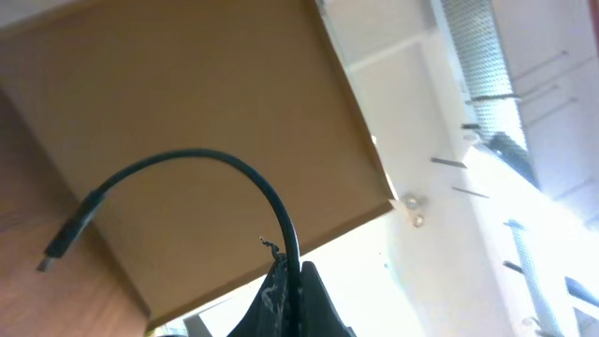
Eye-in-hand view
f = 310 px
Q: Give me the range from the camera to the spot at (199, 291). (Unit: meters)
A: Somewhere near 0.885 m.
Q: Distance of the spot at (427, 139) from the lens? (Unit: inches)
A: 91.6 in, roughly.
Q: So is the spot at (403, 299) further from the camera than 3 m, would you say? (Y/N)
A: N
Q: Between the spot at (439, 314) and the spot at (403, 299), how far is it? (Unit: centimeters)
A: Straight line: 37.5 cm.
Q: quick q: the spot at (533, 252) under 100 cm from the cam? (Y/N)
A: N
